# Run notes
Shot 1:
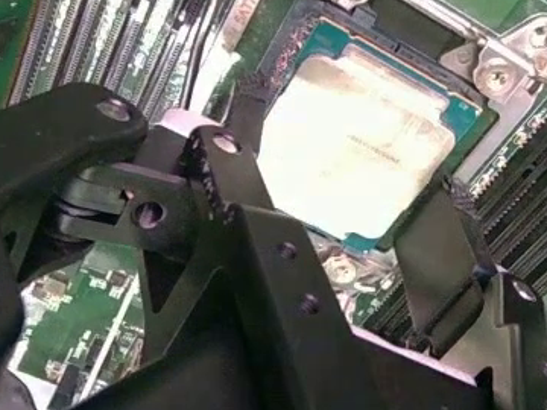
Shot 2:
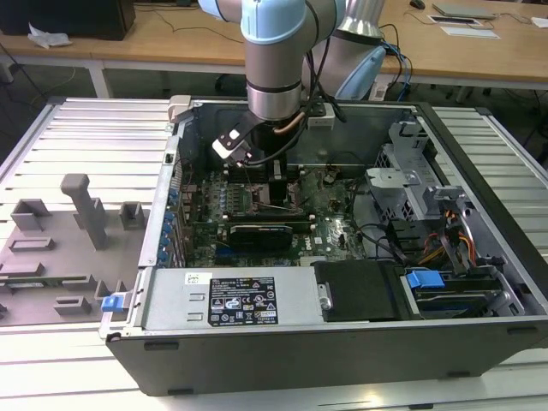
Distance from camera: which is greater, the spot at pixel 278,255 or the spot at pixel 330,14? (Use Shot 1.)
the spot at pixel 330,14
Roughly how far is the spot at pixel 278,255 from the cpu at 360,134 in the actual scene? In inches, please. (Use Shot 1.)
2.8 inches
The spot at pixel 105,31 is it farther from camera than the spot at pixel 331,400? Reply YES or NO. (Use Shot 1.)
YES
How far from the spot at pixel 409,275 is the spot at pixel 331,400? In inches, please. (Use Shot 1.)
3.2 inches
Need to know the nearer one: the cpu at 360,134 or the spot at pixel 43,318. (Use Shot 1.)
the cpu at 360,134
